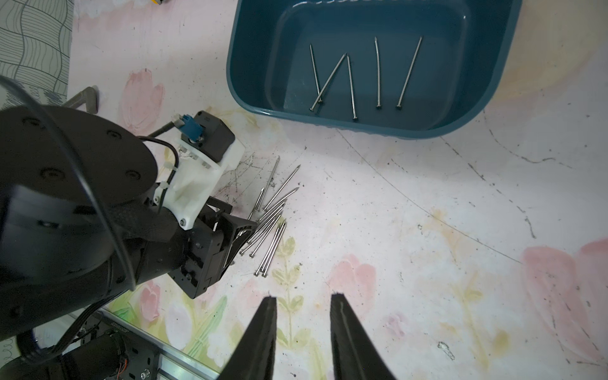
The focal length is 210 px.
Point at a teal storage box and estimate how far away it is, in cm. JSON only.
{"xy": [250, 65], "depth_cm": 25.7}
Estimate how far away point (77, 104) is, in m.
0.44
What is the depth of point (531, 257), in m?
0.19
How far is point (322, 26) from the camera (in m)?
0.26
